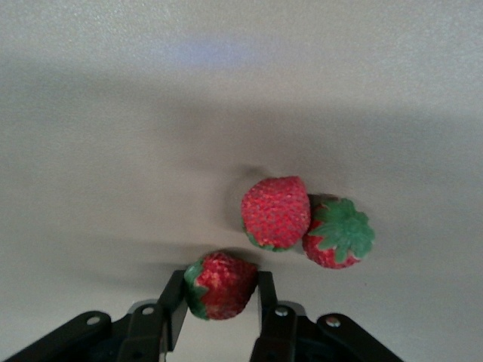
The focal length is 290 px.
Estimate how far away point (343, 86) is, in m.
0.123
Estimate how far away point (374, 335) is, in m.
0.172
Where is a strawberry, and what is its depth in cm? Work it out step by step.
Position in the image: (275, 205)
Edge pixels: (275, 178), (275, 250)
Size in pixels = 250 - 178 = 72 px
Actual size ≈ 3.1 cm
Distance = focal length * actual size / size in pixels = 290 * 3.1 / 72 = 12.5 cm
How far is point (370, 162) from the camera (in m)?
0.135
